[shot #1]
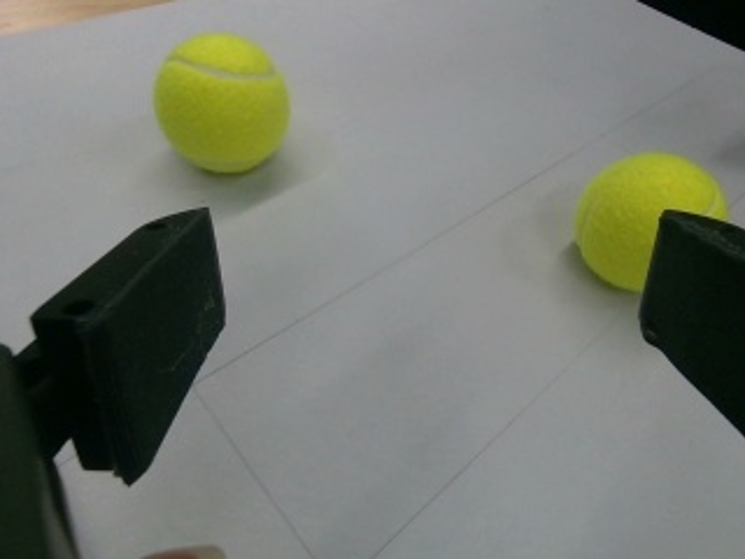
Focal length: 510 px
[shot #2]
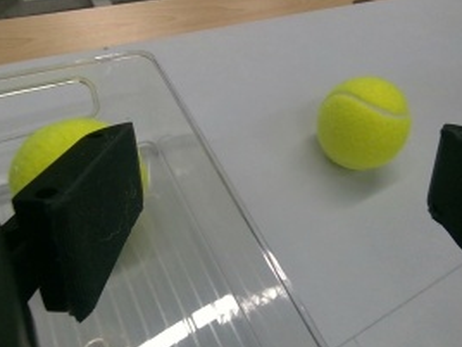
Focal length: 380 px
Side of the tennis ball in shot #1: left.
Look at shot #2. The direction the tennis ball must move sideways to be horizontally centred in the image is left.
